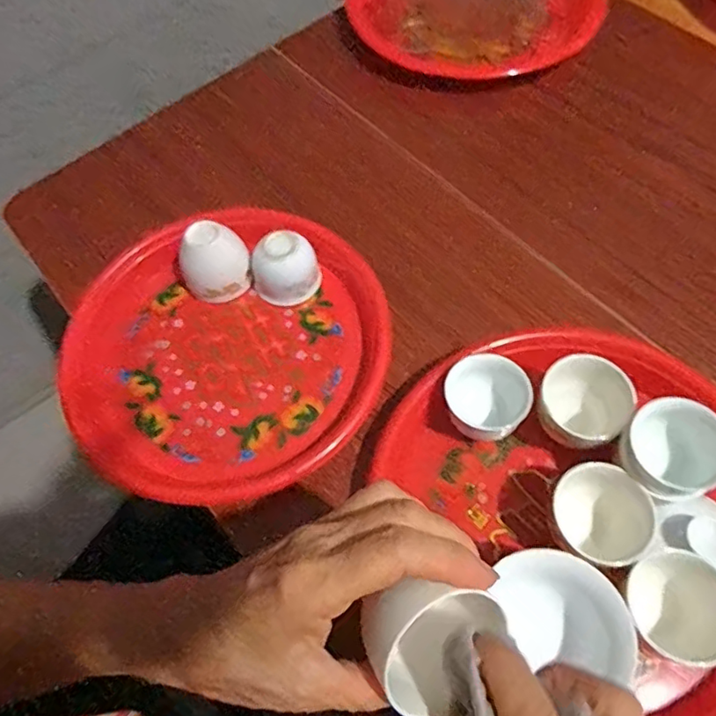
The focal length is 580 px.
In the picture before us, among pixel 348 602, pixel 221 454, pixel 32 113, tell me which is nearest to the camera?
pixel 348 602

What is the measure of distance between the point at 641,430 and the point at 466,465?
112mm

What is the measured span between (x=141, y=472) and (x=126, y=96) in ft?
1.96

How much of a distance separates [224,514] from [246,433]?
0.06 m

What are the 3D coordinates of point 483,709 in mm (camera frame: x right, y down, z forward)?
(45, 126, 210)

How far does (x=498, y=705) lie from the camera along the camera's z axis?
208mm

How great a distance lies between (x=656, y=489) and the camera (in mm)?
340

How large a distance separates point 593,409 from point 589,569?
12.0cm

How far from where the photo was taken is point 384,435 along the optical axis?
1.276 feet

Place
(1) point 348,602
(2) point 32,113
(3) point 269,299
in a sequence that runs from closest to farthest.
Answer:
(1) point 348,602 < (3) point 269,299 < (2) point 32,113

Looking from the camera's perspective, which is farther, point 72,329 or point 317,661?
point 72,329

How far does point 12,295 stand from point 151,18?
0.39 metres

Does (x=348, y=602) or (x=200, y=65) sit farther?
(x=200, y=65)

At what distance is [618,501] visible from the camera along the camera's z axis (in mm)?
366

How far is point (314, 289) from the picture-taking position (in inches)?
18.45

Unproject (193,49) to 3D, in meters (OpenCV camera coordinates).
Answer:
(-0.225, -0.420, 0.795)

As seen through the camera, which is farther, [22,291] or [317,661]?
[22,291]

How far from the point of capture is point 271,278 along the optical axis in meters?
0.44

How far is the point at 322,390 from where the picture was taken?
1.413 feet

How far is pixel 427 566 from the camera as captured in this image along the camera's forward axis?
0.22 m

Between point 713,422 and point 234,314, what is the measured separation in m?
0.34

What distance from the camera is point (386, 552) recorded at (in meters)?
0.22

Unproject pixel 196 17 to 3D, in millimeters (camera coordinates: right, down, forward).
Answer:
(-212, -448, 767)
